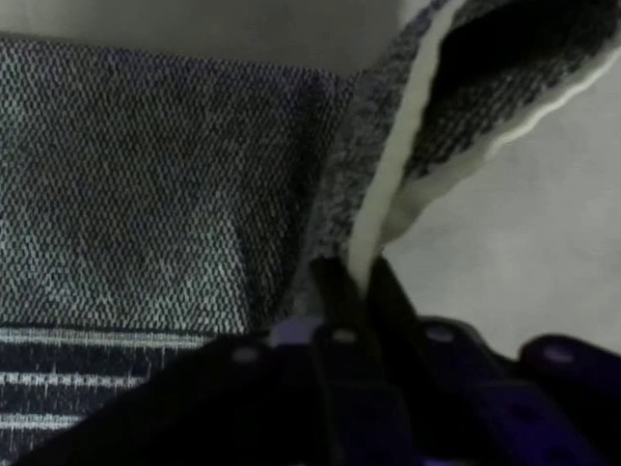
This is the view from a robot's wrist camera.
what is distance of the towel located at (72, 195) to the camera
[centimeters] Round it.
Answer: 31 centimeters
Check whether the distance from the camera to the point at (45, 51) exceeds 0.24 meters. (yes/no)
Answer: Yes
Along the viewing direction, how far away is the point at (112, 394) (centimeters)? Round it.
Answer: 31 centimeters
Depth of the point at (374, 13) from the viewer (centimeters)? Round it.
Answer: 36 centimeters
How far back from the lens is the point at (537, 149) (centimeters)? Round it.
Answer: 38 centimeters
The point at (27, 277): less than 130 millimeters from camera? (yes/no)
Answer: No
